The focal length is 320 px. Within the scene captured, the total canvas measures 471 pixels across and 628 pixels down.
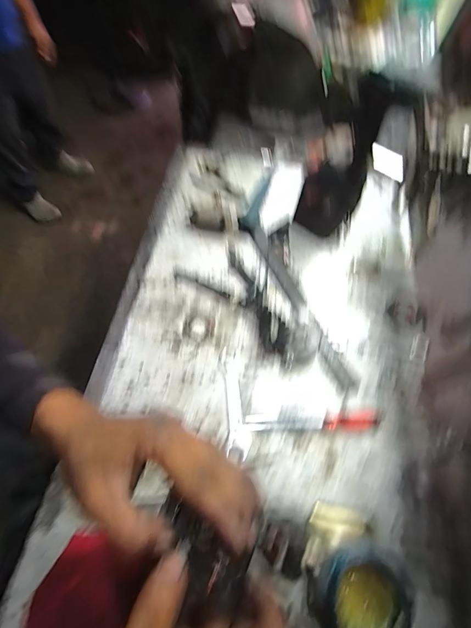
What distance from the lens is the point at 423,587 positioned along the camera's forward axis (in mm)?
441

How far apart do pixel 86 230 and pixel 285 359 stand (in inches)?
65.72

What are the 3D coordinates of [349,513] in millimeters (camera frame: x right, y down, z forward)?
(166, 289, 464)

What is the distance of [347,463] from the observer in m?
0.50

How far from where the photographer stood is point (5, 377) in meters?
0.29

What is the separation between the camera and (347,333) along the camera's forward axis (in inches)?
24.37

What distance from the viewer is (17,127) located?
165.2 centimetres

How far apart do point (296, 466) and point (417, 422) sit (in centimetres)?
22.7

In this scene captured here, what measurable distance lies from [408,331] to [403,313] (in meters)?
0.04

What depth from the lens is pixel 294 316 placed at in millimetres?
594

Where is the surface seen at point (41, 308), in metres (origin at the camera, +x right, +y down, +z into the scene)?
(-1.052, -0.028, 1.735)

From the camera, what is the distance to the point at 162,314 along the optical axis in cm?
60.6

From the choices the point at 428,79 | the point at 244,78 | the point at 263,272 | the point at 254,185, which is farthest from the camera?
the point at 244,78

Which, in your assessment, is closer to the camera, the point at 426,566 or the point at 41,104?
the point at 426,566

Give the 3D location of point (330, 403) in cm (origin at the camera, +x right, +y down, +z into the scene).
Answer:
(15.7, 14.8, 52.8)

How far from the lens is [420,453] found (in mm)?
517

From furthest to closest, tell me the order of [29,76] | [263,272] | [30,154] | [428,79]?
[30,154], [29,76], [263,272], [428,79]

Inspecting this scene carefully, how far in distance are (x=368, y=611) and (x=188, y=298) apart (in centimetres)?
51.5

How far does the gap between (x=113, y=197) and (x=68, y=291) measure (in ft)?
2.15

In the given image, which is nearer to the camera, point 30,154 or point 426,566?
point 426,566

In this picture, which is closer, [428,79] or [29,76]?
[428,79]

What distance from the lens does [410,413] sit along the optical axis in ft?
1.80

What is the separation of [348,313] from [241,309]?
213mm
